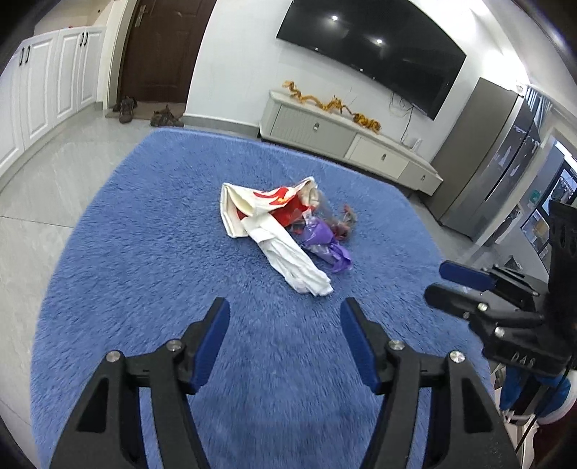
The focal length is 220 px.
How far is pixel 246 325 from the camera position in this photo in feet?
0.568

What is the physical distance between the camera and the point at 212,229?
22.9 centimetres

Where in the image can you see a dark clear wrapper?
(343, 220)

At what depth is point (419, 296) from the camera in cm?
27.5

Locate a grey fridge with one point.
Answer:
(494, 155)

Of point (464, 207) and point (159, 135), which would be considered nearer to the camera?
point (159, 135)

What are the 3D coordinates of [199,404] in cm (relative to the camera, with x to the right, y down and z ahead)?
(-6.0, 11.3, 11.7)

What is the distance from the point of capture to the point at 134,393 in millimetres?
56

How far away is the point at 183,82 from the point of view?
62.40 inches

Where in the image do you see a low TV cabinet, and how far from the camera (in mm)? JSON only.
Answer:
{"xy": [346, 137], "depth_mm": 1428}

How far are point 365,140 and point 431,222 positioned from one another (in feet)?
3.446

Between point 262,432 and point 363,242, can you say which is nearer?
point 262,432

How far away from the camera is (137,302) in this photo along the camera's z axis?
0.486ft

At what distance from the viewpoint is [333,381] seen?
0.161m

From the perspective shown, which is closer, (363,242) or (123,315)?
(123,315)

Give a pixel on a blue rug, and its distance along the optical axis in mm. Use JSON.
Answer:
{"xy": [144, 253], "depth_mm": 179}

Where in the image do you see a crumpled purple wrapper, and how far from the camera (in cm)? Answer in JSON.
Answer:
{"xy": [325, 245], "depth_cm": 24.2}

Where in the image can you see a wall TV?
[368,54]

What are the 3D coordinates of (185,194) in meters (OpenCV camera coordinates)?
(-0.123, -0.061, 0.250)

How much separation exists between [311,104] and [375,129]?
57.4 cm

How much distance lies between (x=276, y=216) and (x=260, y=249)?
4.4 cm

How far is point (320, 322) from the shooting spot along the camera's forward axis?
19.9 cm

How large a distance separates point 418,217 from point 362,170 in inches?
57.83
